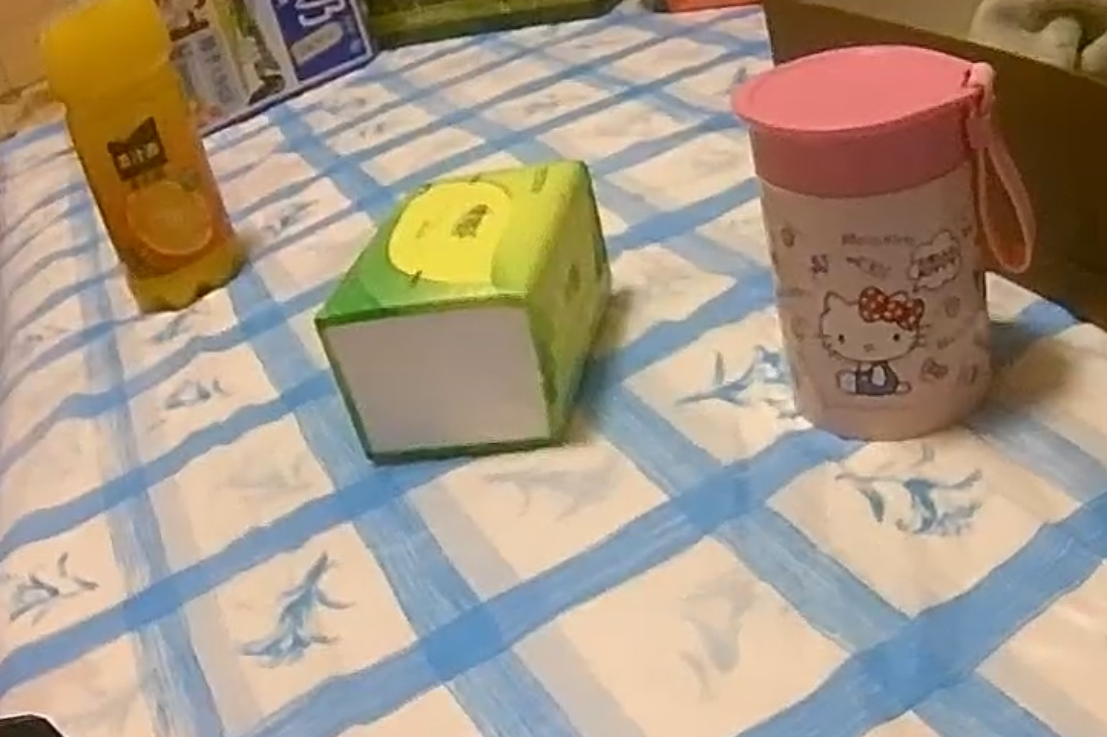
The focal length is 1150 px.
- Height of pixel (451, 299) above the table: 8 cm
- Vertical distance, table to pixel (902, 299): 6 cm
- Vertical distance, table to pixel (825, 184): 11 cm
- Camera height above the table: 28 cm
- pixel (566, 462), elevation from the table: 0 cm
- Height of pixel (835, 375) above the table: 3 cm
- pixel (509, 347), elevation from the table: 5 cm
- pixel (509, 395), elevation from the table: 3 cm
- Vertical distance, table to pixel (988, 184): 9 cm
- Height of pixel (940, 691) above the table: 0 cm
